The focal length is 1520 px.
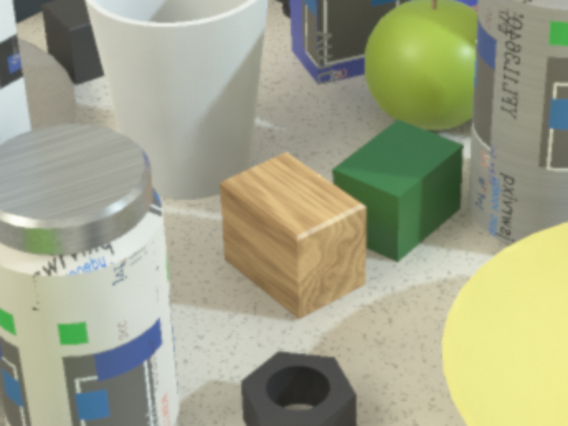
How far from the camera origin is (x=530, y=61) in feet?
2.01

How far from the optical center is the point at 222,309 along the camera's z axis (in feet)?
2.13

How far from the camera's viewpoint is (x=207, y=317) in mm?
645

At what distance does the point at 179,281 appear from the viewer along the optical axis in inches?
26.18

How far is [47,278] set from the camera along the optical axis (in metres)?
0.51

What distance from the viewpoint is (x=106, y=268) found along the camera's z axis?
1.689 ft

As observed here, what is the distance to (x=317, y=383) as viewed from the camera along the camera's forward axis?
59.1cm

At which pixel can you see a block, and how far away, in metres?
[294,233], 0.618 metres

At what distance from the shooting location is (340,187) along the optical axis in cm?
67.1

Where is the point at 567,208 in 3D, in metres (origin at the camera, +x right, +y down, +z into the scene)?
(0.119, -0.002, 0.651)

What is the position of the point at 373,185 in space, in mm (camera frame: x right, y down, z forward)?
(39, -12, 658)
